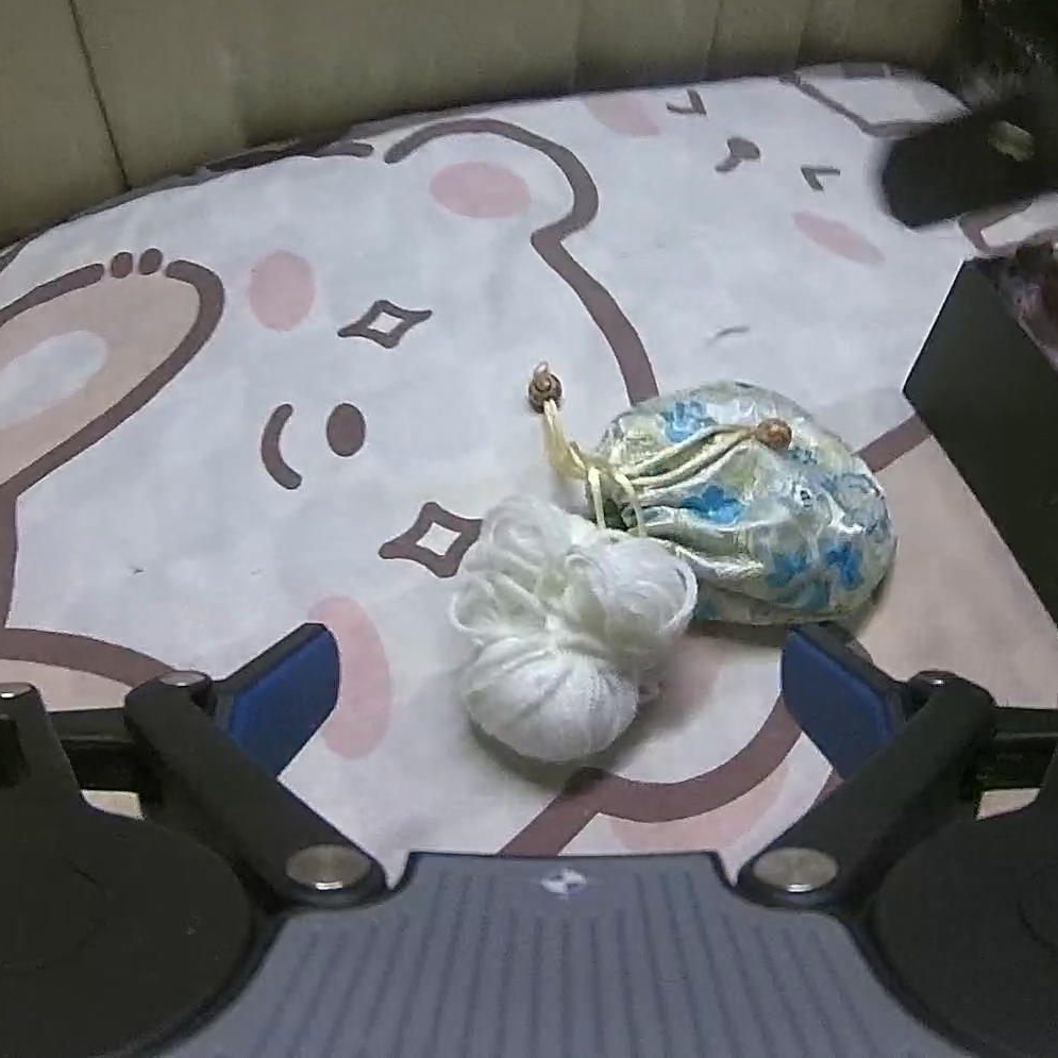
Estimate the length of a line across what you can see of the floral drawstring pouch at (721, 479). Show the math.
Real size ~ 9.3 cm
Endpoints: (644, 401), (855, 616)
Size in pixels = sqrt((855 - 644)**2 + (616 - 401)**2) = 301 px
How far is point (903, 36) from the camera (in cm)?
47.2
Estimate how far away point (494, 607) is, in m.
0.200
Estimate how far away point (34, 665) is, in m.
0.213
